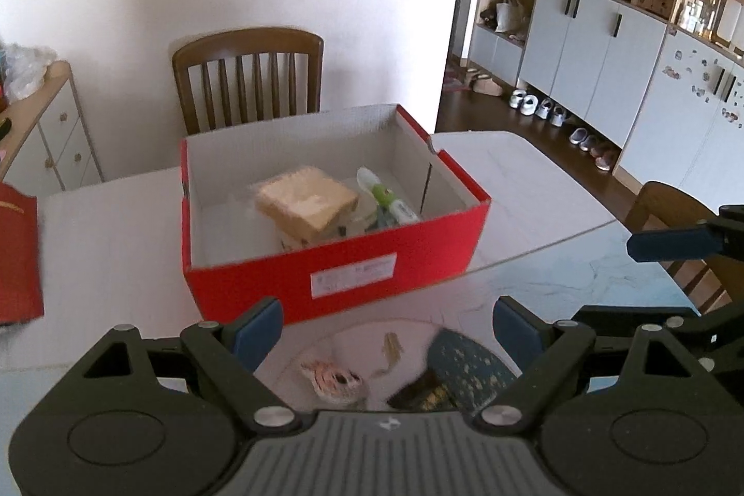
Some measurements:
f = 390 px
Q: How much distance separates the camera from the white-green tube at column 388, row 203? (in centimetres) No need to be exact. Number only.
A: 41
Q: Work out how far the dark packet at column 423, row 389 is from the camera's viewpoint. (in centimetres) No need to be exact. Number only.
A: 29
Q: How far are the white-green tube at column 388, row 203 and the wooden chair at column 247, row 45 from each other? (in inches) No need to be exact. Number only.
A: 34
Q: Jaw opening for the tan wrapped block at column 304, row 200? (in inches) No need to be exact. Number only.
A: 4
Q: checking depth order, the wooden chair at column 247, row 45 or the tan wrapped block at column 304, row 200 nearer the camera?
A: tan wrapped block
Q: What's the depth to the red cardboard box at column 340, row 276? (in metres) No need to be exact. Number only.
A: 0.33
